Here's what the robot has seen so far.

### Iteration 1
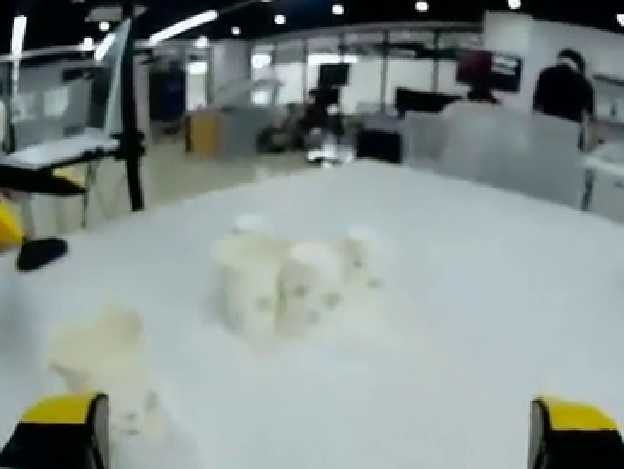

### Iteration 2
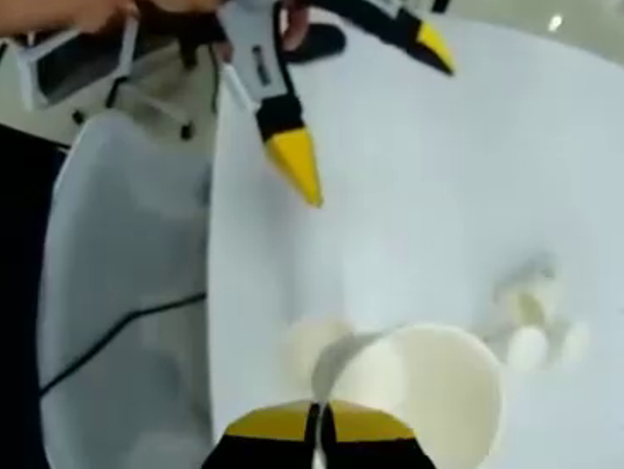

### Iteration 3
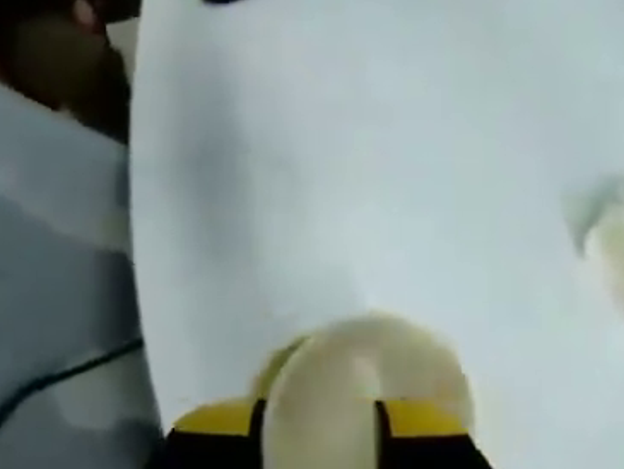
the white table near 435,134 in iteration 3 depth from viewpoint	26.9 cm.
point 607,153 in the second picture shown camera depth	45.7 cm.
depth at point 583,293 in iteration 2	39.8 cm.
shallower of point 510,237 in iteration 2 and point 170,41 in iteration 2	Point 510,237 in iteration 2.
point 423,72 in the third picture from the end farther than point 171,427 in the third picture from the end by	497.8 cm.
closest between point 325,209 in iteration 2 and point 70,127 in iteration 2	Point 325,209 in iteration 2.
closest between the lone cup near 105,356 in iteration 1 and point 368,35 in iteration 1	The lone cup near 105,356 in iteration 1.
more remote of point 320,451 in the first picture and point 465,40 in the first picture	Point 465,40 in the first picture.
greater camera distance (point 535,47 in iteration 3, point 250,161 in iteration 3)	Point 535,47 in iteration 3.
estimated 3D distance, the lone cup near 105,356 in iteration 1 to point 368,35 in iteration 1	637.6 cm.
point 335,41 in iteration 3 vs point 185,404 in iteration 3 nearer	Point 185,404 in iteration 3.
